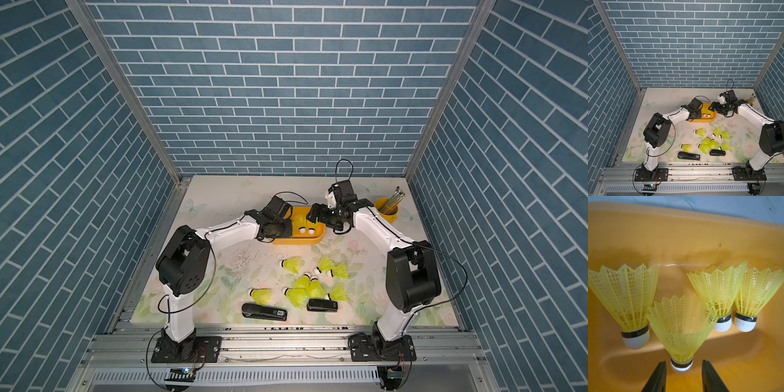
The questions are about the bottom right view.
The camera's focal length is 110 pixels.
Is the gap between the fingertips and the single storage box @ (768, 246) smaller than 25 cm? Yep
